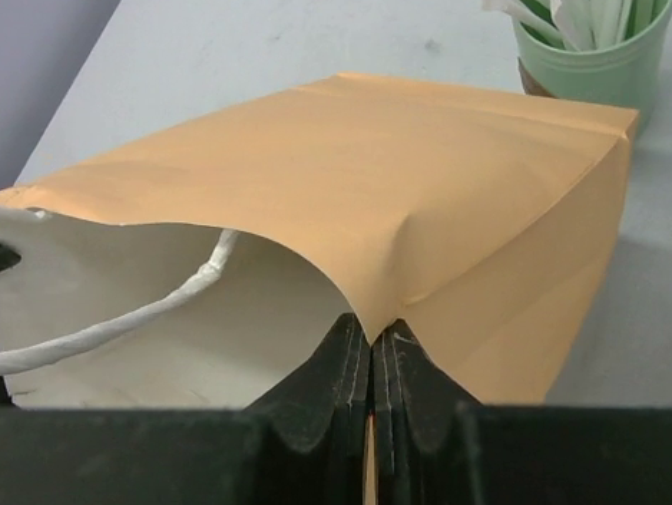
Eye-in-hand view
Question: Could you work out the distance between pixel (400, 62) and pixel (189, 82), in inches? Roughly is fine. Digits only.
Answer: 11

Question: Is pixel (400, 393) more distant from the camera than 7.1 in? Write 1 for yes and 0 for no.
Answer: 0

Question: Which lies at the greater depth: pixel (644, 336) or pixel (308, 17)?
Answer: pixel (308, 17)

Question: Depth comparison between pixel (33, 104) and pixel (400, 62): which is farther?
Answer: pixel (33, 104)

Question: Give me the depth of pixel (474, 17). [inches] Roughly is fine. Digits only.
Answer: 22

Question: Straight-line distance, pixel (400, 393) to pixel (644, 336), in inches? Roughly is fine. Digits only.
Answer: 16

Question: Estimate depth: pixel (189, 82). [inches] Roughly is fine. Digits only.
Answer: 27

